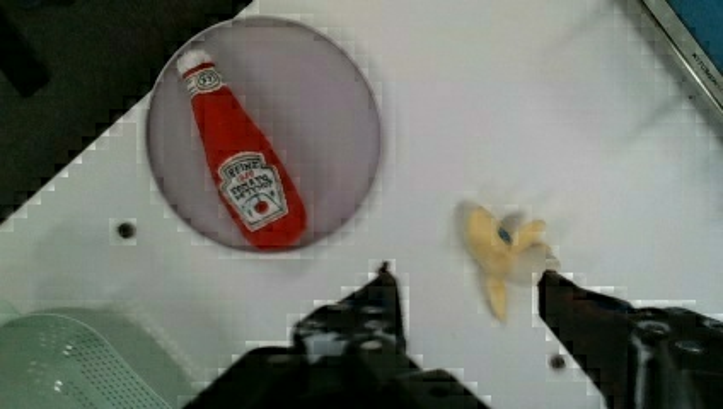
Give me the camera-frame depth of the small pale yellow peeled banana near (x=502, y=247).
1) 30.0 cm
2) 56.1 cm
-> 2
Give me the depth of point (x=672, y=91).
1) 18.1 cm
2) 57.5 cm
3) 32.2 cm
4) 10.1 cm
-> 2
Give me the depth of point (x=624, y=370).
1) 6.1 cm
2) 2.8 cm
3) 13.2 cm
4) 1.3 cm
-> 3
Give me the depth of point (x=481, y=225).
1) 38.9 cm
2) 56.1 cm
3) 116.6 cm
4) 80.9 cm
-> 2
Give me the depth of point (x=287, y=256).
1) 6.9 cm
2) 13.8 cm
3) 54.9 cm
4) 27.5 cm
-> 3
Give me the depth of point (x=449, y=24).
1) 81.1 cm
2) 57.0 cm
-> 2
